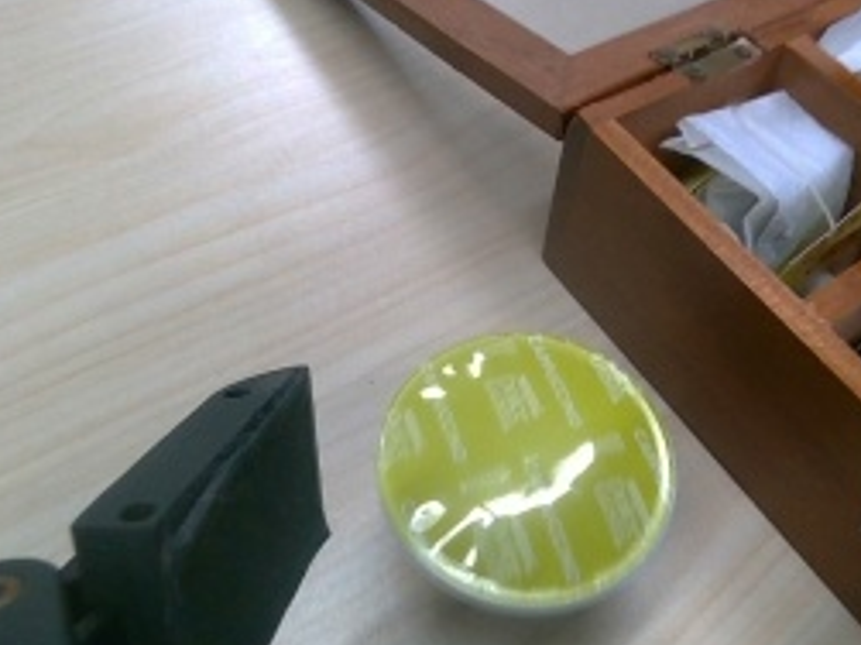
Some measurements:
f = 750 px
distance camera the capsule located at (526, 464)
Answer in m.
approx. 0.131 m
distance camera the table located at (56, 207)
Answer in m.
approx. 0.192 m
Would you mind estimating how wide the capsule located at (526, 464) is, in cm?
approx. 5.2 cm
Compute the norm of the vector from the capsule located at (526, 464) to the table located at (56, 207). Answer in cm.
approx. 14.8 cm
